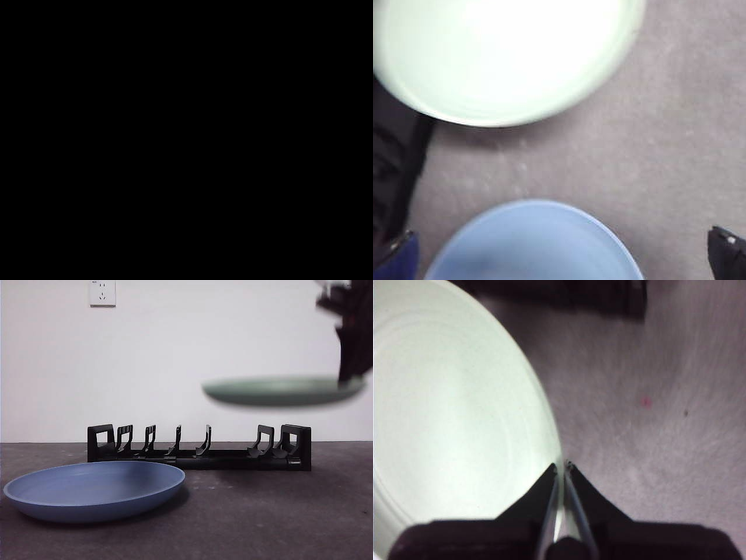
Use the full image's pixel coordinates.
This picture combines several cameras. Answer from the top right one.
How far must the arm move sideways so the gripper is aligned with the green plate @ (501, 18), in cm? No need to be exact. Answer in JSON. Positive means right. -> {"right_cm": -5}
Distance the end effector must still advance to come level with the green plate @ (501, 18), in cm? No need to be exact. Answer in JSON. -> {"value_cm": 28}
